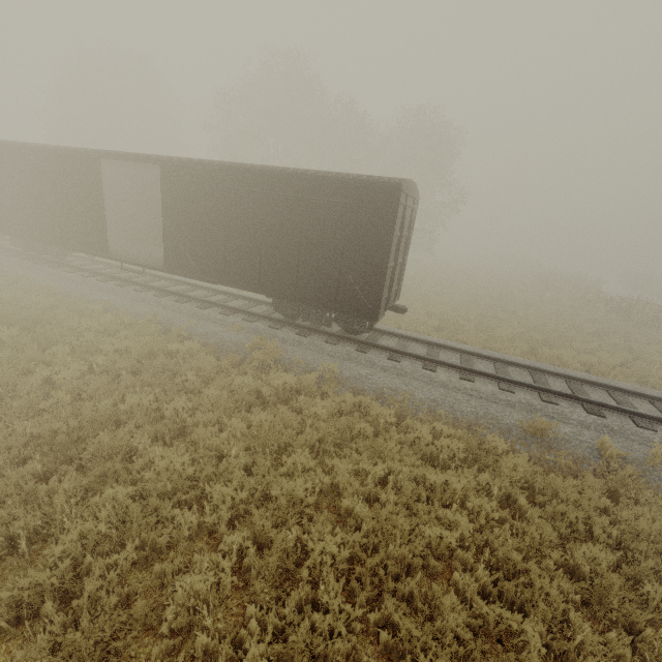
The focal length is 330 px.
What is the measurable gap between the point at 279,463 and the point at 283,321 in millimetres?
5967

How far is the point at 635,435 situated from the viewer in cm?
775

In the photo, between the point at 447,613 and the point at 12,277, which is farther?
the point at 12,277

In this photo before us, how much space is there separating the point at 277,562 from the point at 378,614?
4.38 feet

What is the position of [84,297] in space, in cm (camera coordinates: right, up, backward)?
(-871, 119, -1169)

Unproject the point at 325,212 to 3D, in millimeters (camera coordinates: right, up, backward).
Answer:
(-158, 3287, -9188)

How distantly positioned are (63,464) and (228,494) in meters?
2.74

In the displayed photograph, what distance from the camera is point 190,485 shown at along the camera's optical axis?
5562mm

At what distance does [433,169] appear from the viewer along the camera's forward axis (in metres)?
27.9

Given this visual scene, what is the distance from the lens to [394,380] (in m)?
9.05

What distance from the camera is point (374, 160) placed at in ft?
104

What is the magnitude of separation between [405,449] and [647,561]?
3.73 m

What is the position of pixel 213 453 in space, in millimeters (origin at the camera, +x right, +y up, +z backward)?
(-2128, -2222, -6000)

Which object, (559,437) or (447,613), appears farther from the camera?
(559,437)

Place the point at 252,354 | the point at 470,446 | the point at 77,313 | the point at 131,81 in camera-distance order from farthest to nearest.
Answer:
the point at 131,81 → the point at 77,313 → the point at 252,354 → the point at 470,446

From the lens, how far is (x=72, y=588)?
374 cm

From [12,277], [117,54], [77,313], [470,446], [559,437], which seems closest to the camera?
[470,446]

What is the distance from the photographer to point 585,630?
149 inches

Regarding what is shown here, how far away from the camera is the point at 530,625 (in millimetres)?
3797

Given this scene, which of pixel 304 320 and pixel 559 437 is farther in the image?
pixel 304 320

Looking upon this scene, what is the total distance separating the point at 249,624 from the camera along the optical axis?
3.63 m

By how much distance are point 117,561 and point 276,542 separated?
195cm
